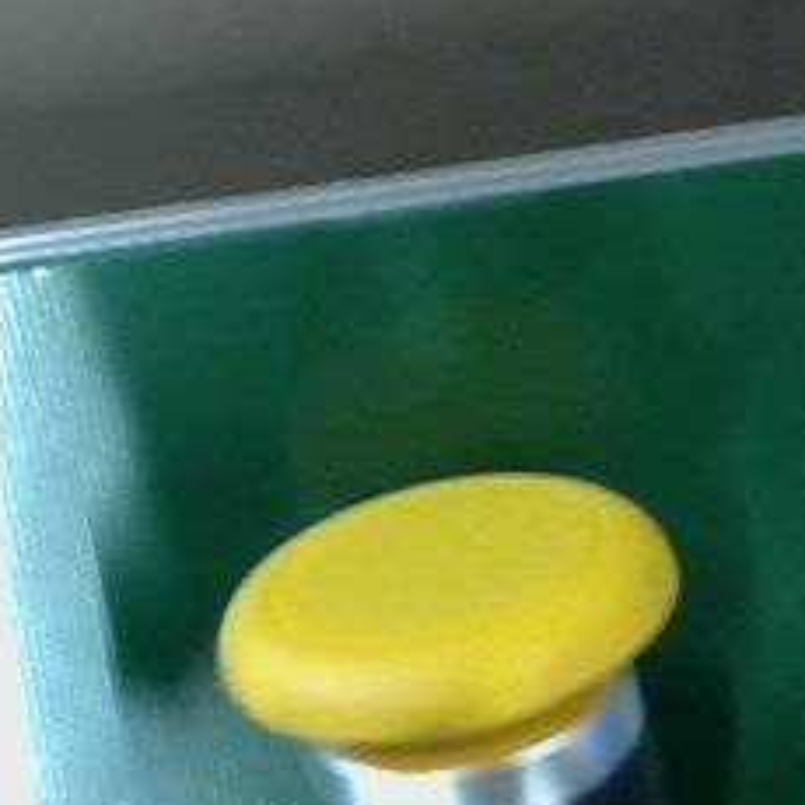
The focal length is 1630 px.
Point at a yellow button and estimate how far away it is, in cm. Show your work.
Pixel: (446, 617)
Edge pixels: (232, 694), (667, 549)
Span in pixels = √((667 − 232)² + (694 − 549)²) = 459 px
Actual span ≈ 4.0 cm
Depth = focal length × actual span ÷ span in pixels = 1630 × 4.0 ÷ 459 = 14.2 cm
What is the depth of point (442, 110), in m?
0.222
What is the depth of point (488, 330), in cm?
15.4
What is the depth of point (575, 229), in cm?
15.1
